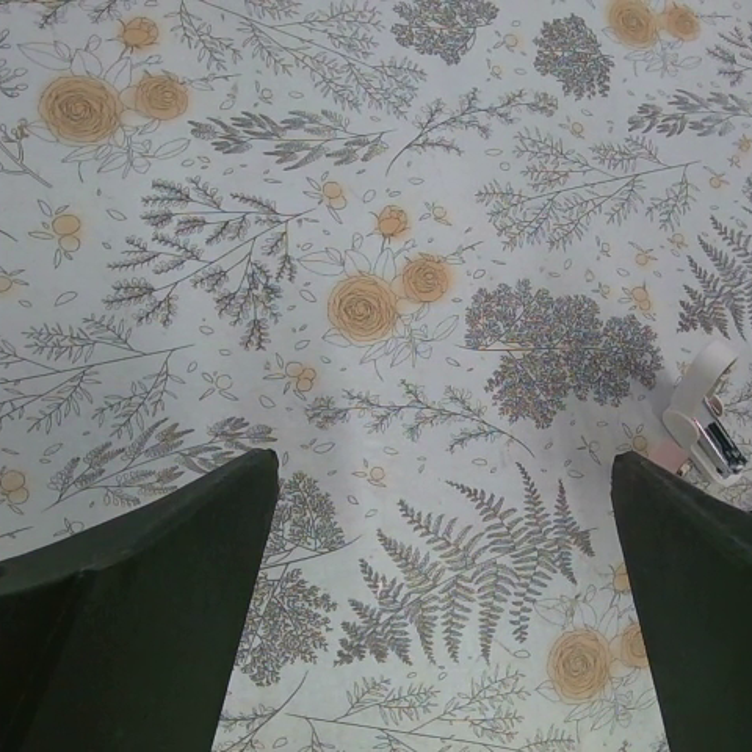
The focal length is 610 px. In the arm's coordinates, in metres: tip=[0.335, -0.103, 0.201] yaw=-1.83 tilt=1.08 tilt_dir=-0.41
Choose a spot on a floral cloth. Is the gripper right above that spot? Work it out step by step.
Floral cloth: at (419, 246)
Going straight down, the gripper lands at: (353, 482)
Error right in the picture ≈ 0.034 m
Error up in the picture ≈ 0.136 m
Picture right, in the arm's axes = (cos(yaw), sin(yaw)) = (cos(-1.83), sin(-1.83)) = (-0.256, -0.967)
Picture up, in the arm's axes = (-sin(yaw), cos(yaw)) = (0.967, -0.256)
Move = error right × picture right + error up × picture up = 0.034 × (-0.256, -0.967) + 0.136 × (0.967, -0.256) = (0.123, -0.068) m
Target = tip + move = (0.335, -0.103) + (0.123, -0.068) = (0.458, -0.171) m
Length of the move = √(0.123² + (-0.068)²) = 0.141 m
Lined up (within 0.02 m)? 0.141 ≥ 0.02, so no
